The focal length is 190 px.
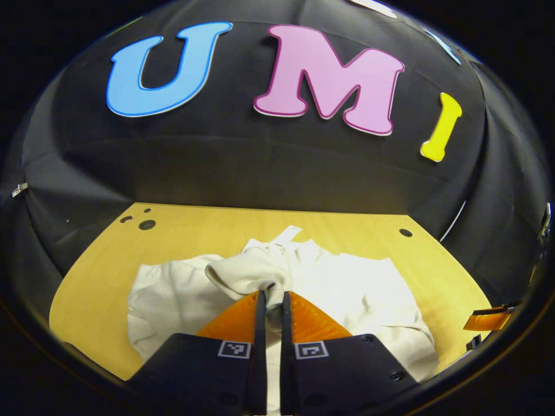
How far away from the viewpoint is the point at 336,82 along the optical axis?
0.32 metres

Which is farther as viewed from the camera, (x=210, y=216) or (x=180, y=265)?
(x=210, y=216)

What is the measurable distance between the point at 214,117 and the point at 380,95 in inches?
16.31

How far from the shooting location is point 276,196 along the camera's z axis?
0.56 m

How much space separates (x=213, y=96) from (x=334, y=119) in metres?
0.29

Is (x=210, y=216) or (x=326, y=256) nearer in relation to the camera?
(x=326, y=256)

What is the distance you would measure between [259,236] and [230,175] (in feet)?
0.67

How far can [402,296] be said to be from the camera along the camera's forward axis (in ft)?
0.92

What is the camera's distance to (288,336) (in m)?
0.07

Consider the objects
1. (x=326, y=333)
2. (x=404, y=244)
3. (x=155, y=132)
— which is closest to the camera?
(x=326, y=333)

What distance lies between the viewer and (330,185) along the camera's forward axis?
1.731 feet

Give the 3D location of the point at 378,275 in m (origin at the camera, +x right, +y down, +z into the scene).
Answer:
(0.227, 0.168, 0.342)

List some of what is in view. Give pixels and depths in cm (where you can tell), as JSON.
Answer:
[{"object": "counter", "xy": [96, 277]}, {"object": "white tag", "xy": [287, 235], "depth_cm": 48.4}, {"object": "bunched sleeve", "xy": [246, 271], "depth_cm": 15.8}, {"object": "garment", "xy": [367, 289], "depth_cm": 29.9}]

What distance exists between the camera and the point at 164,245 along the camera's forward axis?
15.50 inches

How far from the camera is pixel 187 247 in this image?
0.40 m

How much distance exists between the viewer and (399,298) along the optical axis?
0.27 metres

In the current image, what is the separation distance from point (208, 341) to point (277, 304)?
0.227 feet

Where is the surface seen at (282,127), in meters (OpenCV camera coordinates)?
(0.012, -0.216, 0.403)
